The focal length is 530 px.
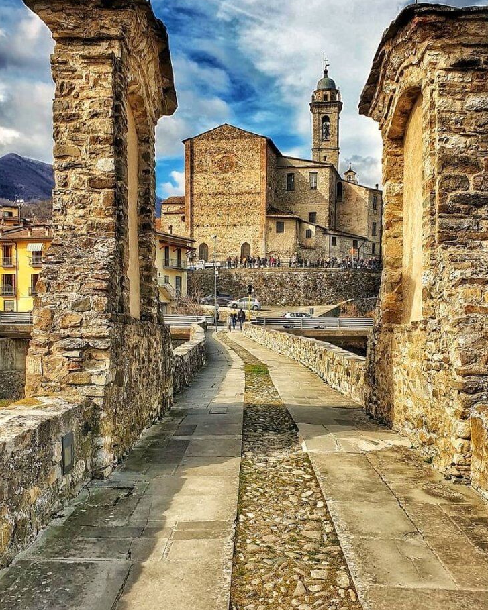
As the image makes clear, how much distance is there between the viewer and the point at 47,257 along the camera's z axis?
207 inches

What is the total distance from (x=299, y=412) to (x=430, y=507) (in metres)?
4.32

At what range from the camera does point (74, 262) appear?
525 centimetres

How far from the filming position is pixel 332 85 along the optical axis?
71943 millimetres

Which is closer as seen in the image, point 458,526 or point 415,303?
point 458,526

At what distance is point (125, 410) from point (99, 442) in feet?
2.75

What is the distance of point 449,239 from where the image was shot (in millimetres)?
5546

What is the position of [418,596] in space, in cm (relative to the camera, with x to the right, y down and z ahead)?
(91, 152, 268)

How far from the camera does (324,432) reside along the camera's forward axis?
6659 millimetres

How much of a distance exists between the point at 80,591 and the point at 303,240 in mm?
56604

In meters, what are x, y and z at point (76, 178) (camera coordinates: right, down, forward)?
(-1.67, -1.26, 5.43)

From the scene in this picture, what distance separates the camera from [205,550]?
3243mm

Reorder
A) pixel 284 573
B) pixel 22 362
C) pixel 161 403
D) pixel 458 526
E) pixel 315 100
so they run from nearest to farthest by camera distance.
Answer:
pixel 284 573 → pixel 458 526 → pixel 161 403 → pixel 22 362 → pixel 315 100

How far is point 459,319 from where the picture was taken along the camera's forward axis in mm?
4895

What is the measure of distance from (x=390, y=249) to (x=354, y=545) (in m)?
4.94

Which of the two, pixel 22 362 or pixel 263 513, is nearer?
pixel 263 513

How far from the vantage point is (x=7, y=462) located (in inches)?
121

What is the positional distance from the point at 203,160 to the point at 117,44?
54.3 meters

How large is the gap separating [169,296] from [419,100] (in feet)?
125

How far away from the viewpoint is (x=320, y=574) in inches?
115

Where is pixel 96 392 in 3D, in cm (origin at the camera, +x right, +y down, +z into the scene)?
(-136, 81, 489)

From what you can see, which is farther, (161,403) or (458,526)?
(161,403)

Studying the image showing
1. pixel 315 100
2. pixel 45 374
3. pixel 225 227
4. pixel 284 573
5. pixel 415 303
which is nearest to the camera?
pixel 284 573
